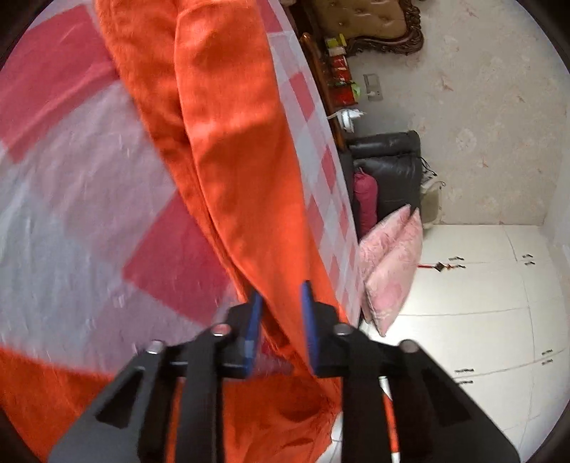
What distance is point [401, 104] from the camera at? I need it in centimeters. About 102 cm.
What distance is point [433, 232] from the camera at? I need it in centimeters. About 149 cm.
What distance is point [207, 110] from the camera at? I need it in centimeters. About 9 cm.
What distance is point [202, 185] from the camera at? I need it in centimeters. About 10 cm.
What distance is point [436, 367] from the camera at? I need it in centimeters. About 5 cm.
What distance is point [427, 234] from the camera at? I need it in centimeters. About 149 cm.
